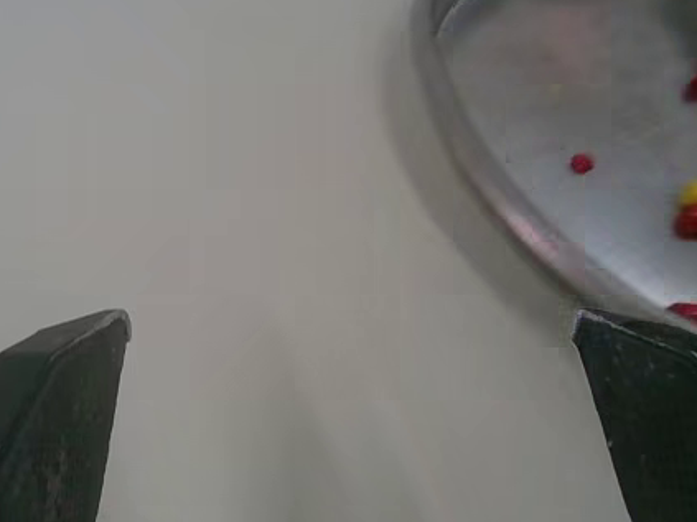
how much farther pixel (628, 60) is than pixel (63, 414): 15 centimeters
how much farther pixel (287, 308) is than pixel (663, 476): 10 centimeters
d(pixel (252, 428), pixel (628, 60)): 17 centimeters
